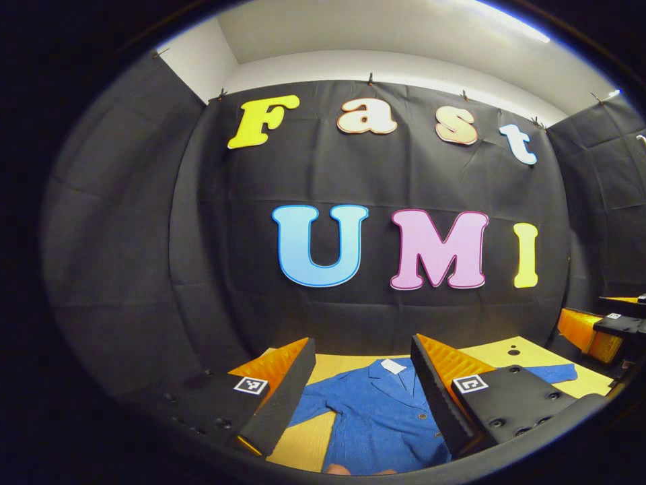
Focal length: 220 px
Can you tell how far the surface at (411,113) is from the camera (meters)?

0.682 meters

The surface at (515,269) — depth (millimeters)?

584 millimeters

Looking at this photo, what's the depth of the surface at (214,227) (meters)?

0.794 meters

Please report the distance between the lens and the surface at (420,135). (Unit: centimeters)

66.8 centimeters

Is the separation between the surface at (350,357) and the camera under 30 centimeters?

no

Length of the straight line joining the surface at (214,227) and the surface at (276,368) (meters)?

0.823 meters

